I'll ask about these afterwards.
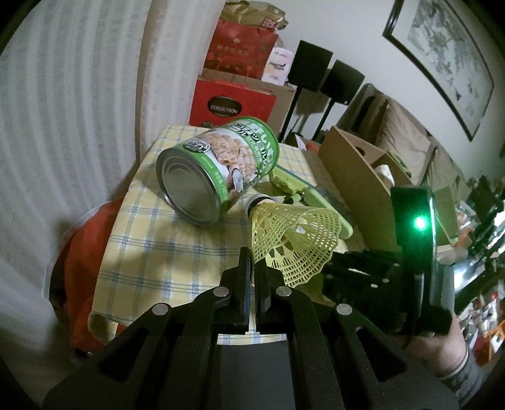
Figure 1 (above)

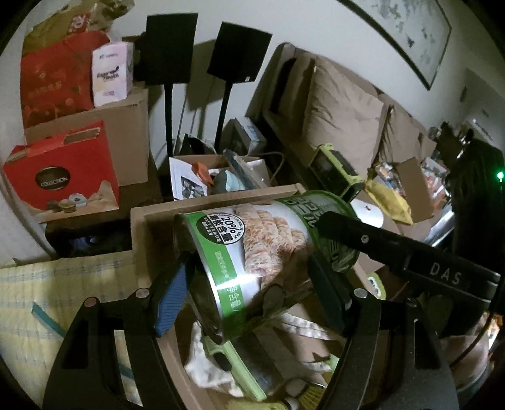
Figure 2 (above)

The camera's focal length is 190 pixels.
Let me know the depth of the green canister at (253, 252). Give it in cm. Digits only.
9.1

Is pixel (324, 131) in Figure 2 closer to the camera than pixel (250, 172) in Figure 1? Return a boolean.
False

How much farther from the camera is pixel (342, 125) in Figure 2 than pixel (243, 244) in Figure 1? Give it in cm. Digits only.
38.9

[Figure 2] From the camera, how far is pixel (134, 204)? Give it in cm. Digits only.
48.0

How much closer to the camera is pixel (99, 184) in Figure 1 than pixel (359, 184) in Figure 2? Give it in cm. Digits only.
5.7

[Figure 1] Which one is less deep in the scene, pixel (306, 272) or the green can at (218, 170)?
pixel (306, 272)

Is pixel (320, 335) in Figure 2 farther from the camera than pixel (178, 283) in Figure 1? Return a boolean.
True

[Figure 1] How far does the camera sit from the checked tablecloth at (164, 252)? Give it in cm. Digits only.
19.5

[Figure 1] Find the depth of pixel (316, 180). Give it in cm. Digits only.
38.1

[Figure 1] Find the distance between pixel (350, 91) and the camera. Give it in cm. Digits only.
77.8

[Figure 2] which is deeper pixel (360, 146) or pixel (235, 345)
pixel (360, 146)

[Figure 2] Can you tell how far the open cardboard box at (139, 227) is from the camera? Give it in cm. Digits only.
16.7

